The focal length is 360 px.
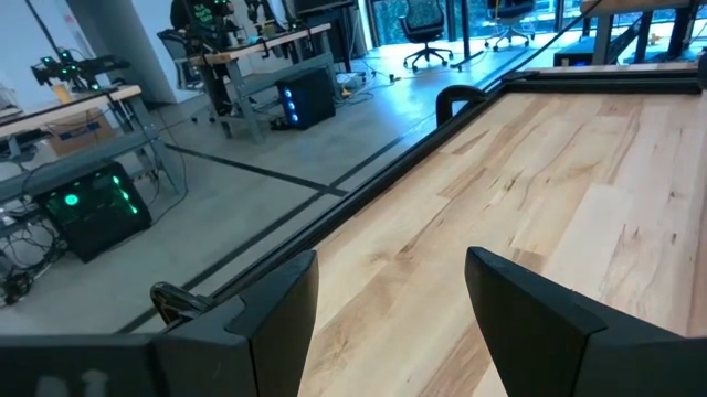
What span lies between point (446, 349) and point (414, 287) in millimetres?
72

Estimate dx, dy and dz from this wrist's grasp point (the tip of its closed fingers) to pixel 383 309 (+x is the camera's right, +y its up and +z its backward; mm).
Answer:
(14, -77, -209)

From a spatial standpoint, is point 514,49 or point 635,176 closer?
point 635,176

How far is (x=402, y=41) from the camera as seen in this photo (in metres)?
5.42

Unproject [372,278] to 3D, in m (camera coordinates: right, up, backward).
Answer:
(0.015, -0.076, -0.355)

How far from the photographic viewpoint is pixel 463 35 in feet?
14.84

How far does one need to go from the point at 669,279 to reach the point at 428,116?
2.94 m

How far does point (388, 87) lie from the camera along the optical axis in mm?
4145

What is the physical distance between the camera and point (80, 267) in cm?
217.3

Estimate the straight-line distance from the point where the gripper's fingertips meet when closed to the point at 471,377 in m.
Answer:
0.19

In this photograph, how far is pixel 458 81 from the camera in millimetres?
3753

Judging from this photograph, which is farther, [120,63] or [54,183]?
[120,63]

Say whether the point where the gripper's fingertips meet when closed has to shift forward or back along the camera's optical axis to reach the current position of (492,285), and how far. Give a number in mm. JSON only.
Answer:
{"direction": "back", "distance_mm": 22}

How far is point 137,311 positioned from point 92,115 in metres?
1.64

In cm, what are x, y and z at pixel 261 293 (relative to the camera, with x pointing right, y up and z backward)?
(-2.0, -1.9, -7.5)

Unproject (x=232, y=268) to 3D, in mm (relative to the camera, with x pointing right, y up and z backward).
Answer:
(-639, -341, -1832)

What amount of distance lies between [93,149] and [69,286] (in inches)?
32.60

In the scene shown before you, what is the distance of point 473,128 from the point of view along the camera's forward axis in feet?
2.05

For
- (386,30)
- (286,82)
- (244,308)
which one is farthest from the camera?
(386,30)

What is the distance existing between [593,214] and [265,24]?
3614 millimetres

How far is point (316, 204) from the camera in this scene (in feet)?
7.22

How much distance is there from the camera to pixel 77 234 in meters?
2.15

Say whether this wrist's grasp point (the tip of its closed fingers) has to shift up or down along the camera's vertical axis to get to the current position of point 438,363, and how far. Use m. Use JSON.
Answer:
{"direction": "down", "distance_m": 0.101}

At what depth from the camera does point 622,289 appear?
286 mm

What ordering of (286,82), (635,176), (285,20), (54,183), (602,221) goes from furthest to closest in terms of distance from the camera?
1. (285,20)
2. (286,82)
3. (54,183)
4. (635,176)
5. (602,221)

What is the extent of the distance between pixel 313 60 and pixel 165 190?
1815mm
